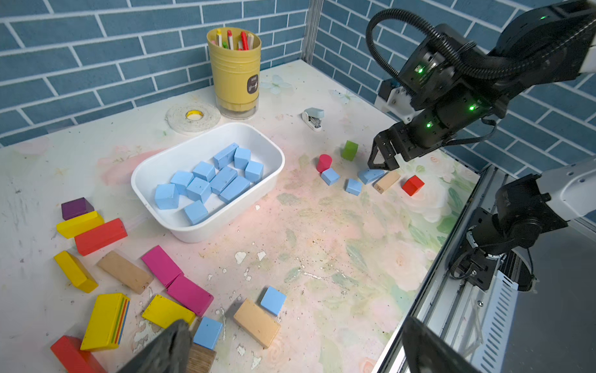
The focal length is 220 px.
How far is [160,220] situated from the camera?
1.017 ft

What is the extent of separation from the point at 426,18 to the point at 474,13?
0.106 m

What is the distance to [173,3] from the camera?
492 millimetres

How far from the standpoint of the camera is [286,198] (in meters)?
0.445

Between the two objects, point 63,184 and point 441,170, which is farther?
point 441,170

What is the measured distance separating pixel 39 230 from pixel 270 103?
1.736 feet

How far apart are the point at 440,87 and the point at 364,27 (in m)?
0.549

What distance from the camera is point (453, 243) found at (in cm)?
45.9

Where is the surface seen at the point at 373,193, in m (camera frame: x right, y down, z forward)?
(0.172, 0.018, 0.498)

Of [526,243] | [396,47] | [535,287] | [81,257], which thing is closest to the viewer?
[81,257]

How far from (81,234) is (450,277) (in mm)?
631

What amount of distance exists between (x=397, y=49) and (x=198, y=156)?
645mm

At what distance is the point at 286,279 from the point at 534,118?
70.0 cm

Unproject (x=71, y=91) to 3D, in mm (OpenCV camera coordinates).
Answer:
(-462, -182, 446)

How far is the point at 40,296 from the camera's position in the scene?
0.276m

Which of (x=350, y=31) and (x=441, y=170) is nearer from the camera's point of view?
(x=441, y=170)

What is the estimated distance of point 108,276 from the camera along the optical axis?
305mm

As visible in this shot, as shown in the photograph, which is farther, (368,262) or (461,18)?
(461,18)

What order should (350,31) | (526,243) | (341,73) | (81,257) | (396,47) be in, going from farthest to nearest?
(341,73) → (350,31) → (396,47) → (526,243) → (81,257)

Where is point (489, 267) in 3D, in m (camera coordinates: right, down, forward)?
(0.377, 0.150, 0.425)

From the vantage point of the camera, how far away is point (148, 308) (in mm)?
280

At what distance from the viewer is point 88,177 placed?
1.294 feet

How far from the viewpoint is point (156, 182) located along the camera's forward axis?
38.1 centimetres
